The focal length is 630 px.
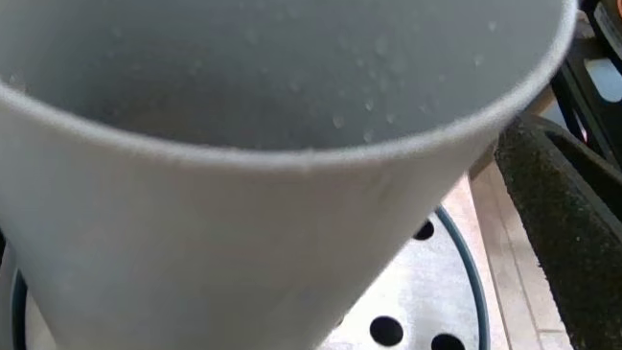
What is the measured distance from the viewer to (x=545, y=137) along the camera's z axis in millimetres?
115

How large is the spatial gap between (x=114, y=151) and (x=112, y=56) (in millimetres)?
67

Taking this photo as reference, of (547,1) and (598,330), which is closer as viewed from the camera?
(547,1)

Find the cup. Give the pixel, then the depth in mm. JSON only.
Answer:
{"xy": [189, 252], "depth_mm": 55}

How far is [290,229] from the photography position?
0.173 ft

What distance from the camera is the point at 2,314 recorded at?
5.80 inches

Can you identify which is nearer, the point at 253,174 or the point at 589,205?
the point at 253,174

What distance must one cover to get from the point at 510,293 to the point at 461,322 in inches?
40.30

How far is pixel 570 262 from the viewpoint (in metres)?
0.102

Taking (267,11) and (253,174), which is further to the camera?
(267,11)

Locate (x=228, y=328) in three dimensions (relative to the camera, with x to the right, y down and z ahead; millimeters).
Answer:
(-10, 17, 71)

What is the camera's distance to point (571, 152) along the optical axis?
4.40 inches

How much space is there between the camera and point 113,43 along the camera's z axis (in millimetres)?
103

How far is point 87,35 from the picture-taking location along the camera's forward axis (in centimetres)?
9.9

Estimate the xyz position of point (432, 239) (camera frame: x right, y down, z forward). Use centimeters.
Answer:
(3.2, 1.7, 18.0)

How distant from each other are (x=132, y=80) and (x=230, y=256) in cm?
6.8

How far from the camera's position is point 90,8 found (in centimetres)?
9.6

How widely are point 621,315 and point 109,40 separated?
0.086m
